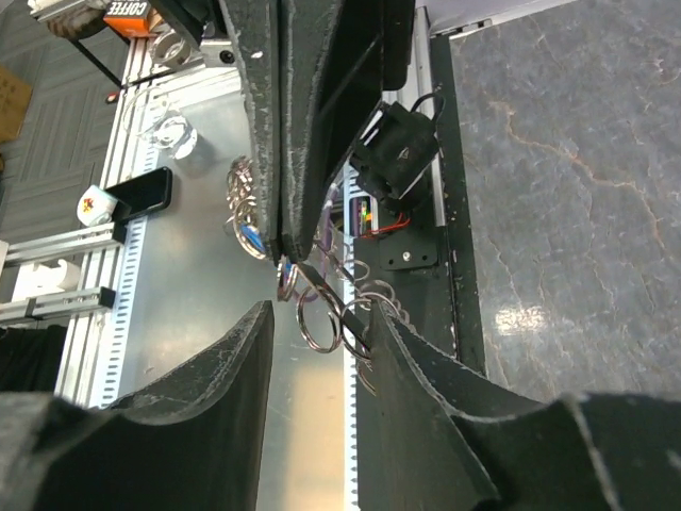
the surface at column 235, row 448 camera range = 8 centimetres
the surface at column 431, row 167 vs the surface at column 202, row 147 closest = the surface at column 431, row 167
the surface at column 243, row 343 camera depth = 10 centimetres
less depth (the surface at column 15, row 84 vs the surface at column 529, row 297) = the surface at column 529, row 297
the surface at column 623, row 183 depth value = 50 centimetres
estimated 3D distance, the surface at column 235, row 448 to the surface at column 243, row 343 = 3 centimetres
